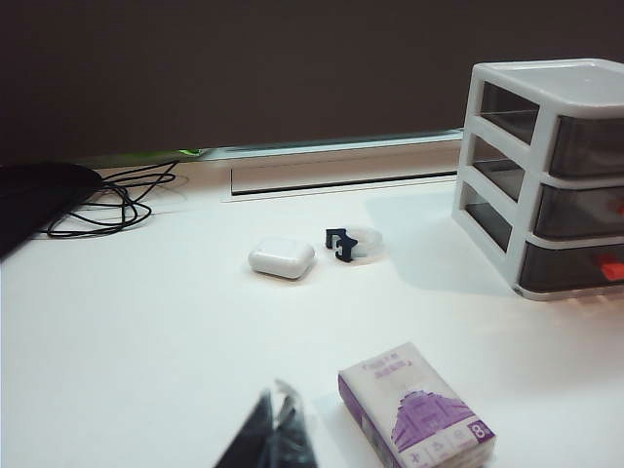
Projected onto the approach axis, the distance from the fingertips to the small white case at pixel column 278, row 255 comes to 27.1cm.
